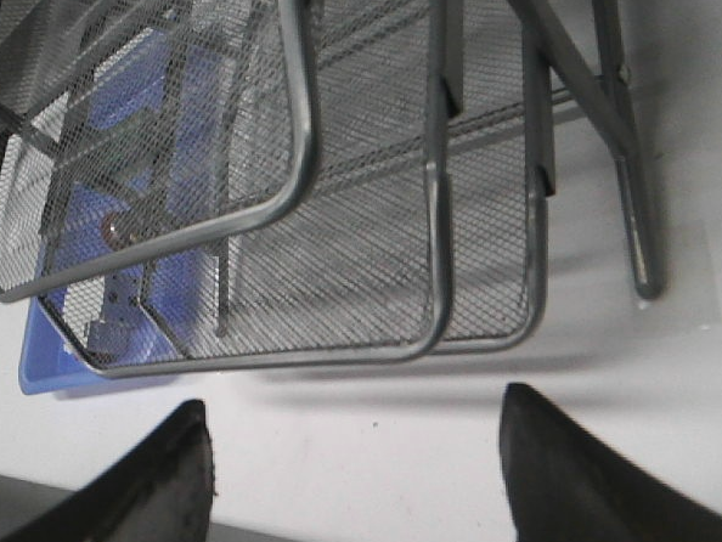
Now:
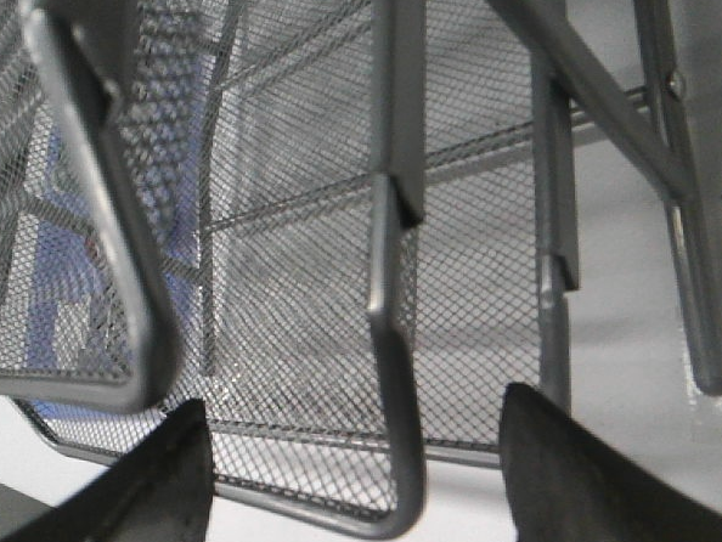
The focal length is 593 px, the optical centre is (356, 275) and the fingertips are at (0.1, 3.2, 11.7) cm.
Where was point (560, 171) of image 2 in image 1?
[543, 110]
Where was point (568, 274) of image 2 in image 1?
[548, 182]
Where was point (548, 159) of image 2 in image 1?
[535, 103]
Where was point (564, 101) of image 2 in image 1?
[546, 70]
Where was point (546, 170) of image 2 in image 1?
[533, 109]
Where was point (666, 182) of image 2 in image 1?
[616, 139]
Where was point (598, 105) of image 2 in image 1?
[570, 73]
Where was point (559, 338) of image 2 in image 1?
[540, 231]
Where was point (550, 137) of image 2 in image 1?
[535, 90]
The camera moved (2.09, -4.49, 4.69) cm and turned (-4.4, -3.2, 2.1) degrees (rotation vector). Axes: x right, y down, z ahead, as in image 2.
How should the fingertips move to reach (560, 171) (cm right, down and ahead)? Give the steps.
In image 1: (543, 110)
Lens distortion: small
With the camera's turn undone = (543, 110) rotated by (4.4, 3.2, -2.1) degrees = (578, 48)
Shift in y = 48 - 171 = -123 px
Pixels from centre = 48 - 275 = -227 px
Depth = (focal length * move down - pixels from centre * move ahead) / shift = (593 * (-4.49) - (-227) * 4.69) / (-123) = (-2662.57 - (-1064.63)) / (-123) = -1597.94 / (-123) = 13.0 cm
Right of the camera = (x - centre x) * depth / focal length = (560 - 356) * 13.0 / 593 = 4.5 cm
Down from the camera = (y - centre y) * depth / focal length = (171 - 275) * 13.0 / 593 = -2.3 cm
Offset = (right, down, depth) - fingertips = (4.5, -2.3, 13.0) - (0.1, 3.2, 11.7) = (4.4, -5.5, 1.3) cm
Is that point where the fingertips would close? no
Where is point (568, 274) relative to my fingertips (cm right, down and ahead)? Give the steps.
In image 1: (548, 182)
Lens distortion: small
With the camera's turn undone = (548, 182) rotated by (4.4, 3.2, -2.1) degrees = (584, 124)
Shift in y = 124 - 274 = -150 px
Pixels from centre = 124 - 275 = -151 px
Depth = (focal length * move down - pixels from centre * move ahead) / shift = (593 * (-4.49) - (-151) * 4.69) / (-150) = (-2662.57 - (-708.19)) / (-150) = -1954.38 / (-150) = 13.0 cm
Right of the camera = (x - centre x) * depth / focal length = (568 - 356) * 13.0 / 593 = 4.6 cm
Down from the camera = (y - centre y) * depth / focal length = (274 - 275) * 13.0 / 593 = 0.0 cm
Offset = (right, down, depth) - fingertips = (4.6, 0.0, 13.0) - (0.1, 3.2, 11.7) = (4.5, -3.2, 1.3) cm
Is that point where the fingertips would close? no
